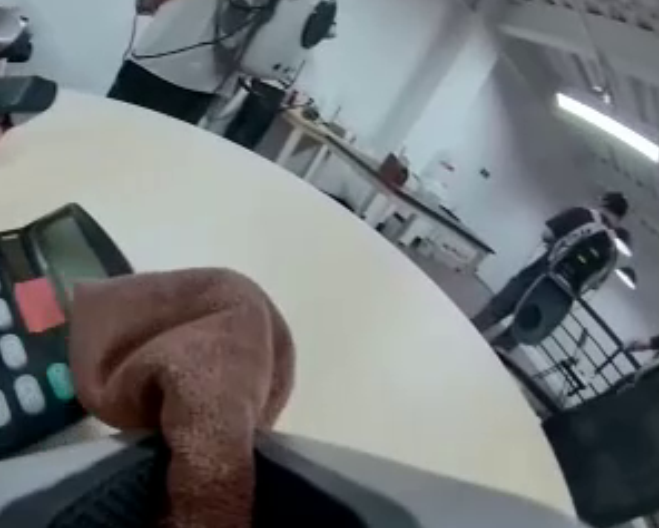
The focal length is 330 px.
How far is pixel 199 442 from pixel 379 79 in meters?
3.87

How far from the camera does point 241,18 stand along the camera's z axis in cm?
86.0

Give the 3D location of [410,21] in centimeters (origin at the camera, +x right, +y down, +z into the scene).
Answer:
(96.5, -239.6, 311.7)

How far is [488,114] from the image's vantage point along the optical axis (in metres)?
4.28

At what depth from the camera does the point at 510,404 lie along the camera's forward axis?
45.7 cm

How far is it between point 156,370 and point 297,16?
1.13m

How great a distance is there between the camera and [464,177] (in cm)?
477.1

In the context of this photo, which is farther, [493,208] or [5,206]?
[493,208]

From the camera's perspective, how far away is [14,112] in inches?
5.55

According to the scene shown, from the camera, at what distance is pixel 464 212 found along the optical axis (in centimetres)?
523.2

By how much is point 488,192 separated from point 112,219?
5662mm

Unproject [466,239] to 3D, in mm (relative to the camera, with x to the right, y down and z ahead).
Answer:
(876, -153, 2216)

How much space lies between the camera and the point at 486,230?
18.736 feet

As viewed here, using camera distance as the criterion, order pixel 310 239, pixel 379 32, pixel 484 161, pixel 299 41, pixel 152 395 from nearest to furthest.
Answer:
1. pixel 152 395
2. pixel 310 239
3. pixel 299 41
4. pixel 379 32
5. pixel 484 161

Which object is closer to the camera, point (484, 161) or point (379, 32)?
point (379, 32)

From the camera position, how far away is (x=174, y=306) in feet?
0.31

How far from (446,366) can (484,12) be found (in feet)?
13.65

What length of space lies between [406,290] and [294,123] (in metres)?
2.12

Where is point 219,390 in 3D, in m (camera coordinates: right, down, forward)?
(-0.028, 0.034, 0.083)

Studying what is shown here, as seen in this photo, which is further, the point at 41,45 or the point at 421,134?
the point at 421,134

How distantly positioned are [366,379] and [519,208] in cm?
633.1

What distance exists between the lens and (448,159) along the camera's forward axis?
14.051 ft

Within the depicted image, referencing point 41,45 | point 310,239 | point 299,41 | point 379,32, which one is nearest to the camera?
point 310,239
